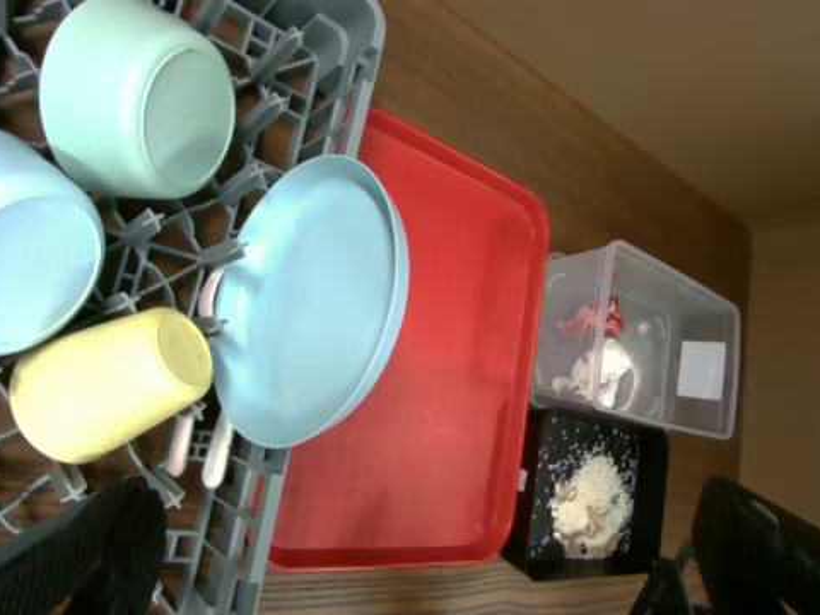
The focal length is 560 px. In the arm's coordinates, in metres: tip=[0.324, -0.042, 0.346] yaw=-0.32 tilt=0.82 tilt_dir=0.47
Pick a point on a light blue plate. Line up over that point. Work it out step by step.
Light blue plate: at (310, 299)
Spot straight below the gripper: (144, 402)
Gap right in the picture ≈ 0.098 m
Gap up in the picture ≈ 0.063 m
Picture right, in the arm's axes = (cos(yaw), sin(yaw)) = (cos(-0.32), sin(-0.32)) = (0.949, -0.315)
Picture up, in the arm's axes = (-sin(yaw), cos(yaw)) = (0.315, 0.949)
Move = gap right * picture right + gap up * picture up = 0.098 * (0.949, -0.315) + 0.063 * (0.315, 0.949) = (0.113, 0.029) m
New position = tip + move = (0.324, -0.042) + (0.113, 0.029) = (0.437, -0.013) m
Length of the move = sqrt(0.113^2 + 0.029^2) = 0.117 m
Lined up before the move (within 0.02 m)? 0.117 >= 0.02, so no
